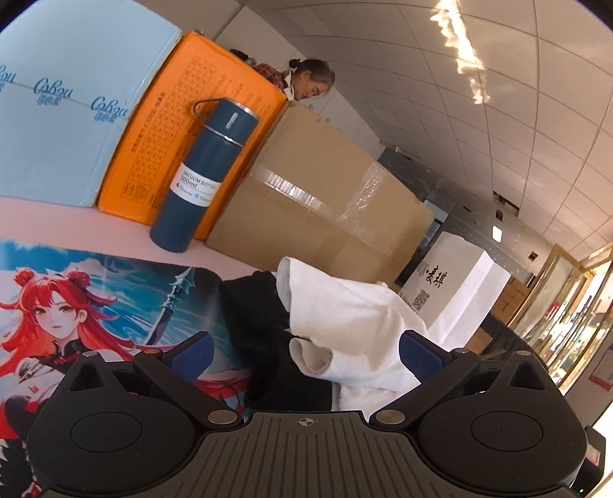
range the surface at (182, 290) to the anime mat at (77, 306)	5.4 in
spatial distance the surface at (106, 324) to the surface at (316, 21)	143.5 in
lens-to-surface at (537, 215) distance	129.7 in
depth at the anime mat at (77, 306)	7.1 in
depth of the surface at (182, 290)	12.1 in
